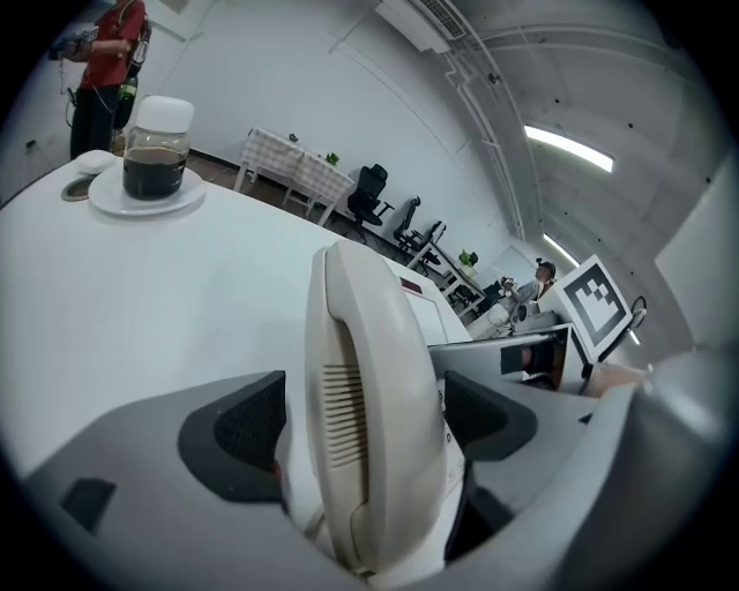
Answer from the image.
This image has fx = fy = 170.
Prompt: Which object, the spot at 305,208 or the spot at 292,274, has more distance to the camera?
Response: the spot at 305,208

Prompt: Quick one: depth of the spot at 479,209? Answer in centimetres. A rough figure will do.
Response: about 356 centimetres

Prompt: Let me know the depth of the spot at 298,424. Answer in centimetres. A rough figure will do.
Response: about 10 centimetres

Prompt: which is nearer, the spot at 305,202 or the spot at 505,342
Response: the spot at 505,342

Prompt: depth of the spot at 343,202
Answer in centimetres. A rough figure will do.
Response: about 266 centimetres

